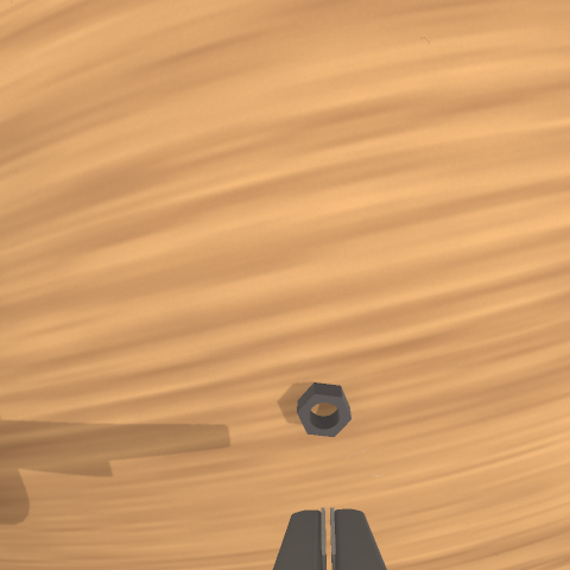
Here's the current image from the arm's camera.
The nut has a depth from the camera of 13.7 centimetres.
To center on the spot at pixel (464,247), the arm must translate right.
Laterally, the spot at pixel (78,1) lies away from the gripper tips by 6.3 centimetres left.
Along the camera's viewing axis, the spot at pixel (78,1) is 10.6 centimetres out.
